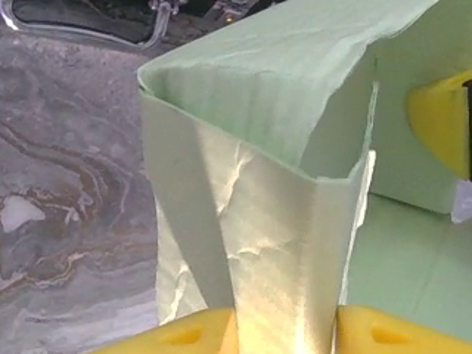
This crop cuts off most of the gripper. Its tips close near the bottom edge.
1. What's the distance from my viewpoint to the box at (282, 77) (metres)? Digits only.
0.083
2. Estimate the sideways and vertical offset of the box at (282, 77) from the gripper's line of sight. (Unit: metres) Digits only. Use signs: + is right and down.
[+0.000, -0.041]
